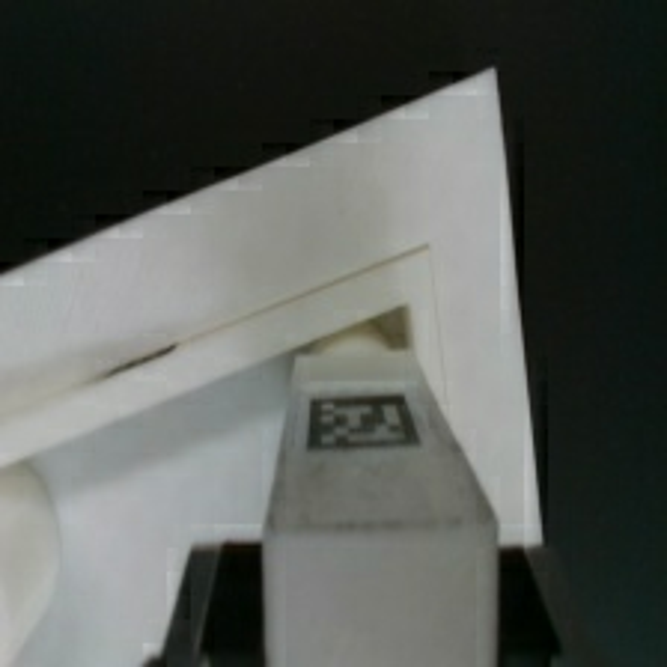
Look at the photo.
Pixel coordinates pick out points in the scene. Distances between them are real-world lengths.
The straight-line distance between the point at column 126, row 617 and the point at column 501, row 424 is 128 millimetres.
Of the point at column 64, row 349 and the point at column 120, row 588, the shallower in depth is the point at column 64, row 349.
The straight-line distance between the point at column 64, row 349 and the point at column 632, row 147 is 166 millimetres.
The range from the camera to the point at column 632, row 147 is 142 millimetres.
